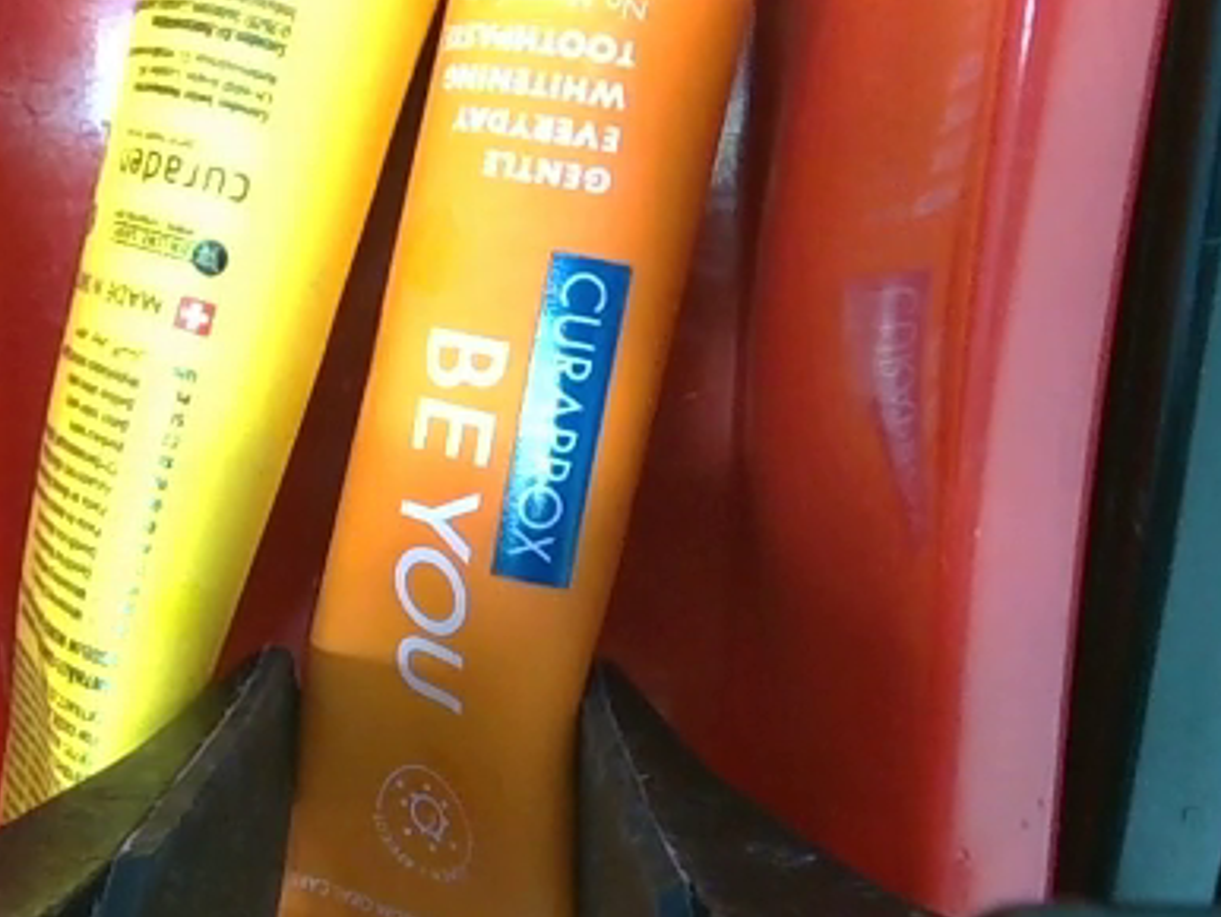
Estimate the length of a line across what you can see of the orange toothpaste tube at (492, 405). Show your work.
Real size ≈ 2.8 cm
Endpoints: (369, 385), (647, 431)
Size in pixels = √((647 - 369)² + (431 - 385)²) = 282 px
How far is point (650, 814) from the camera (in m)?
0.09
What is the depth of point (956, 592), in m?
0.09
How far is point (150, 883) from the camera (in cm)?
7.9
